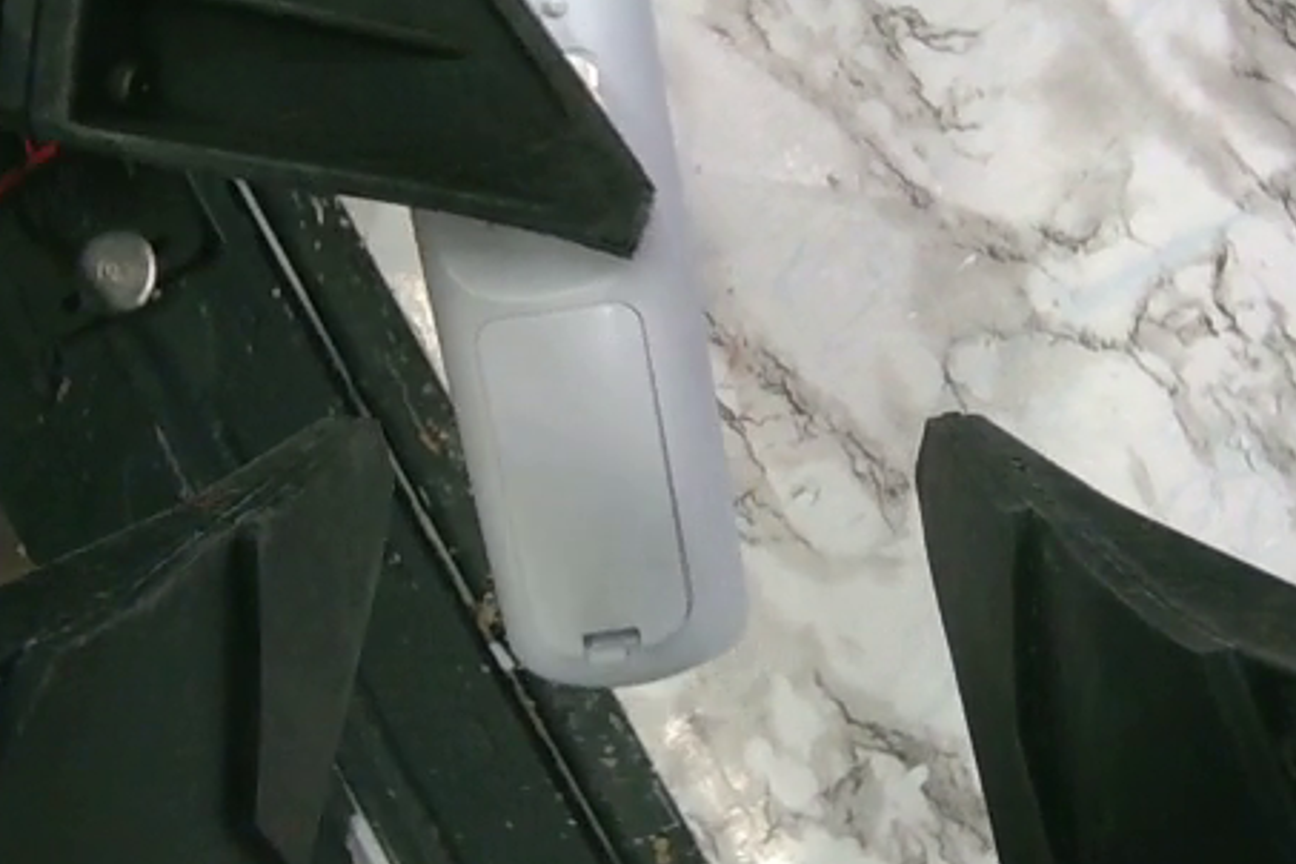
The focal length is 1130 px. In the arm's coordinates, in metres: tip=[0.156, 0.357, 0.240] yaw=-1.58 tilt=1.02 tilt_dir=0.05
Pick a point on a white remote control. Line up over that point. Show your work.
White remote control: pixel (570, 344)
Going straight down, the gripper lands at: (682, 446)
Offset right in the picture ≈ -0.016 m
Offset up in the picture ≈ 0.016 m
Picture right, in the arm's axes = (cos(yaw), sin(yaw)) = (cos(-1.58), sin(-1.58)) = (-0.009, -1.000)
Picture up, in the arm's axes = (-sin(yaw), cos(yaw)) = (1.000, -0.009)
Move = offset right × picture right + offset up × picture up = -0.016 × (-0.009, -1.000) + 0.016 × (1.000, -0.009) = (0.016, 0.016) m
New position = tip + move = (0.156, 0.357) + (0.016, 0.016) = (0.172, 0.373) m
Length of the move = √(0.016² + 0.016²) = 0.023 m
Lined up to begin with (within 0.02 m)? 0.023 ≥ 0.02, so no
